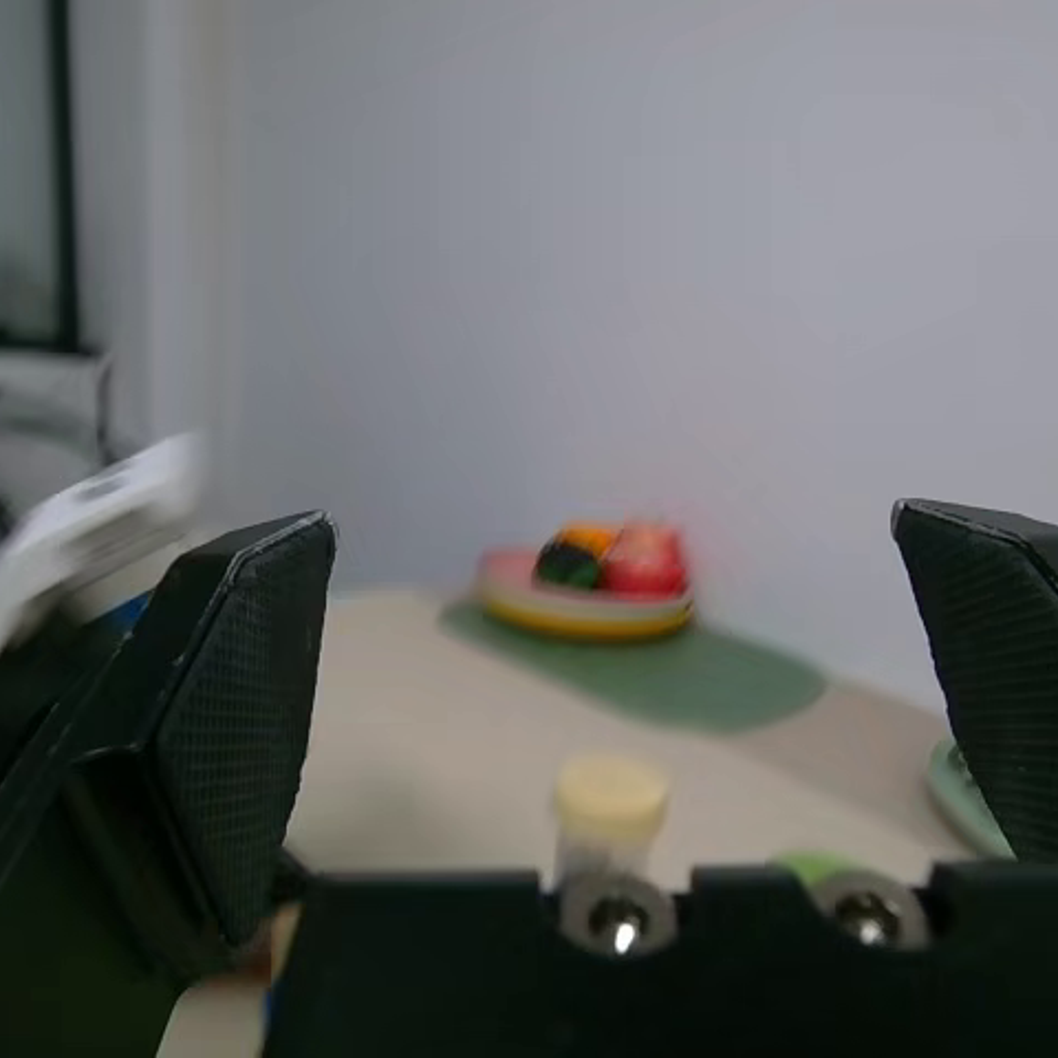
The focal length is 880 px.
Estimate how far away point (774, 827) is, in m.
0.448
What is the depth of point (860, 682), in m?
0.663
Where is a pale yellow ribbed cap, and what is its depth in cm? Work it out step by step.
Position in the image: (609, 799)
Endpoints: (555, 792), (667, 804)
Apparent size = √((667 - 555)² + (804 - 792)²) = 113 px
Real size ≈ 3.2 cm
Depth = focal length · real size / apparent size = 880 · 3.2 / 113 = 24.9 cm
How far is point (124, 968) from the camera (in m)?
0.065
